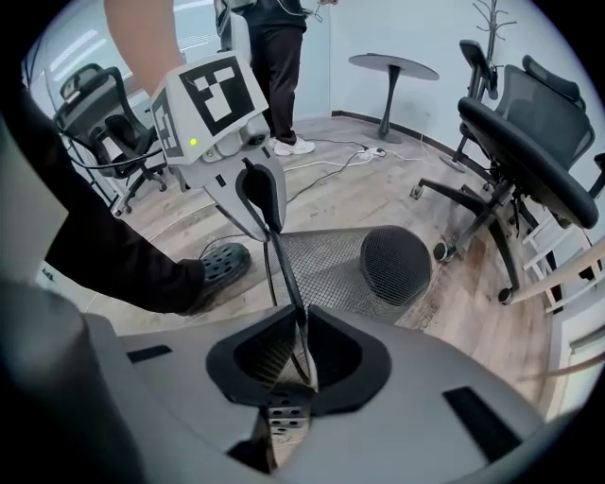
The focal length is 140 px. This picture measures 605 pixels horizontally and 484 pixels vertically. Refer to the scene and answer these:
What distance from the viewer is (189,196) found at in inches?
26.49

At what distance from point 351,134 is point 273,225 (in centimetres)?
148.7

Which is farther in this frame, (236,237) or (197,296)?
(236,237)

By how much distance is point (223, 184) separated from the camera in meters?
0.125

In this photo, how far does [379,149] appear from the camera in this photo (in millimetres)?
839

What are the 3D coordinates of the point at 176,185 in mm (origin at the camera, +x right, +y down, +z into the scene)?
(-895, -361, 773)

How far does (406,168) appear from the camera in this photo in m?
0.772

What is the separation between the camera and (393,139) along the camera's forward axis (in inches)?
44.87

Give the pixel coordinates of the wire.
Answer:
(295, 293)

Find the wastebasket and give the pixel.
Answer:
(369,269)

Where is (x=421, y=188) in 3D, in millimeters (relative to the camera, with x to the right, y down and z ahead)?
(563, -233, 552)

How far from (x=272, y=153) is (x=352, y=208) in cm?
45.9

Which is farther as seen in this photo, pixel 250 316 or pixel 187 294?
pixel 187 294

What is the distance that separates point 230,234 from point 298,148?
79.0cm

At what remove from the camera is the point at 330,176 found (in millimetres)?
700

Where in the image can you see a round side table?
(393, 65)

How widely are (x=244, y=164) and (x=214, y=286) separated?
0.329m

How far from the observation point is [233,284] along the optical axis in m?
0.385

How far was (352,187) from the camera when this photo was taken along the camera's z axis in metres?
0.638

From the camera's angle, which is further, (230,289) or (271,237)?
(230,289)

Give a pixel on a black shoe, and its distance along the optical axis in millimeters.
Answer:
(223, 264), 352 millimeters
